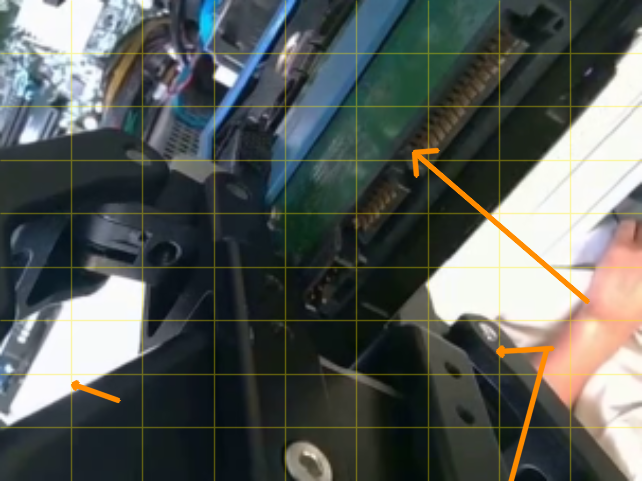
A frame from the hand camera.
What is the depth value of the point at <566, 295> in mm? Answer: It's roughly 768 mm from the lens.
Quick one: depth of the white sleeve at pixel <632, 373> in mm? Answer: Approximately 715 mm.
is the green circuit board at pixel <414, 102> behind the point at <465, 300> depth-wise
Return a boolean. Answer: false
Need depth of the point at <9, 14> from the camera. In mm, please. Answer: It's about 360 mm away.
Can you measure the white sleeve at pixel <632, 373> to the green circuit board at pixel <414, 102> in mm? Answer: I'd say 723 mm.
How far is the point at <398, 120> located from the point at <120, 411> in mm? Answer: It's about 64 mm.
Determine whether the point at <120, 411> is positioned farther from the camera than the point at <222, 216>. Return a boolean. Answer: false
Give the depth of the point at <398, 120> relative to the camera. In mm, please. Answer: Approximately 102 mm.
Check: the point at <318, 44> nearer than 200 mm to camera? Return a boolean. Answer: true
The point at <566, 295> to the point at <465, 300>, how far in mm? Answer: 266 mm or so.
